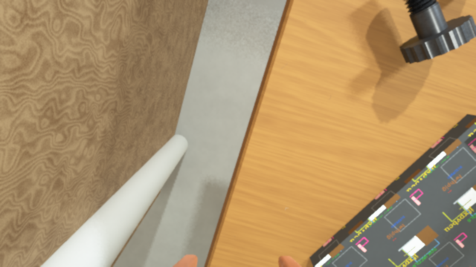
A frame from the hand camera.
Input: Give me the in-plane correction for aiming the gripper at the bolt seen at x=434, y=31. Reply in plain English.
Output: Approximately 11.9 cm right and 10.5 cm up.
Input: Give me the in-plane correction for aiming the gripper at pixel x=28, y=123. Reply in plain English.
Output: Approximately 20.5 cm left and 3.5 cm up.
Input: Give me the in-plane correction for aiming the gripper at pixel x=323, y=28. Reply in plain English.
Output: Approximately 5.9 cm right and 11.2 cm up.
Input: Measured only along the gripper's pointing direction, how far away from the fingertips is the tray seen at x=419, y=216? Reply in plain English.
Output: Close to 9.6 cm.
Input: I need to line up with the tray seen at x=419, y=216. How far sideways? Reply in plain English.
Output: Should be 14.6 cm right.
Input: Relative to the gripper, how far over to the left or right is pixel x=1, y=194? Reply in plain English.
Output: Approximately 22.4 cm left.
